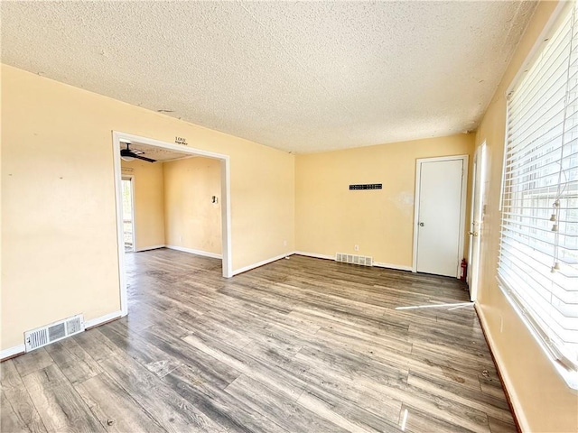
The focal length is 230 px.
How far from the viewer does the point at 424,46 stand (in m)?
1.71

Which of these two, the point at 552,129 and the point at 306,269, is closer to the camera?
the point at 552,129

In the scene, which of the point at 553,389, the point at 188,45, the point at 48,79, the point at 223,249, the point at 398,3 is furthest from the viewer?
the point at 223,249

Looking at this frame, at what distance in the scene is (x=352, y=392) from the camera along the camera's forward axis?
1683mm

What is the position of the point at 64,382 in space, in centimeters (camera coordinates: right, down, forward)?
(-175, 130, 179)

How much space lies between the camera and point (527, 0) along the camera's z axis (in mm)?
1323

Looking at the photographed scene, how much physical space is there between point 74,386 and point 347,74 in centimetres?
340

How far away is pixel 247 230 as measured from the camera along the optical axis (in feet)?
15.1

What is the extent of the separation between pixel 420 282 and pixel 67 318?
15.6ft

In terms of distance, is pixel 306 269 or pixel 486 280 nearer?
pixel 486 280

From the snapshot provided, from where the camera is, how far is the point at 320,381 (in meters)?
1.80

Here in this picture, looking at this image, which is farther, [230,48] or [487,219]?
[487,219]

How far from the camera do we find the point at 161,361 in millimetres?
2020

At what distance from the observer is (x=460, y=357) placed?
204 centimetres

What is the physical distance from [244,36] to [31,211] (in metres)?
2.49

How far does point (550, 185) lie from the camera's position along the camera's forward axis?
117 centimetres

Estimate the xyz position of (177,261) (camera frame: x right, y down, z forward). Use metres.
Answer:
(-2.62, 1.05, 5.39)

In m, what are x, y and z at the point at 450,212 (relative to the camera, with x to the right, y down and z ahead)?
(2.88, -0.07, 4.11)

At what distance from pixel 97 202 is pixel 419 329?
382 cm

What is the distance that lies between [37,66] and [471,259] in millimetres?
5460

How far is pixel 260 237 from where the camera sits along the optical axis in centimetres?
496

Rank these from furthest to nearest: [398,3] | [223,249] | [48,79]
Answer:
[223,249]
[48,79]
[398,3]

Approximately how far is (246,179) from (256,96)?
2.12 m
